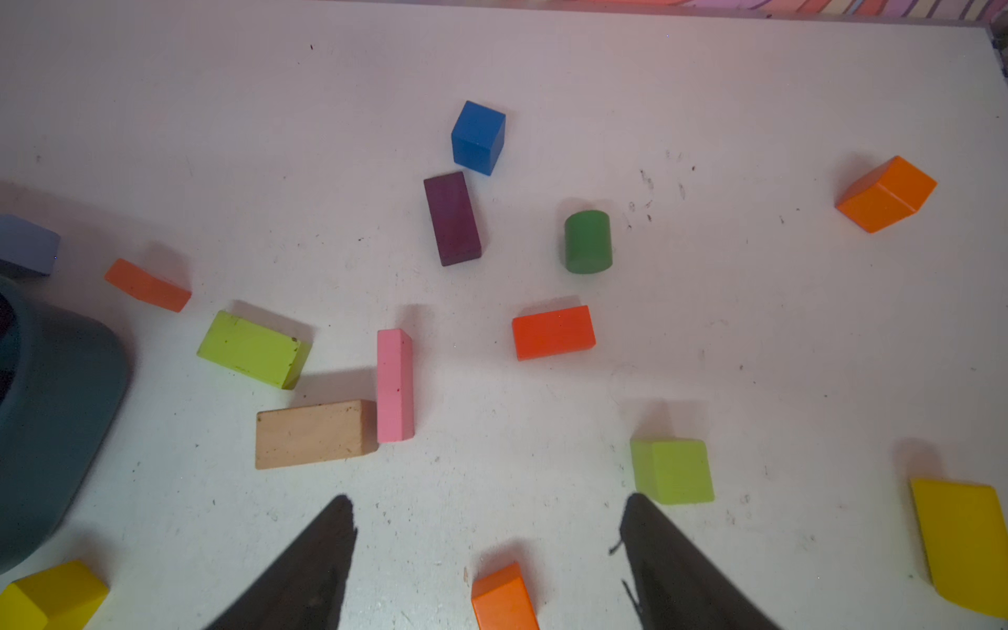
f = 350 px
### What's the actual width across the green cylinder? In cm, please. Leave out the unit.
3.0

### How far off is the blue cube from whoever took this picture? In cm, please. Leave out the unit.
24.6

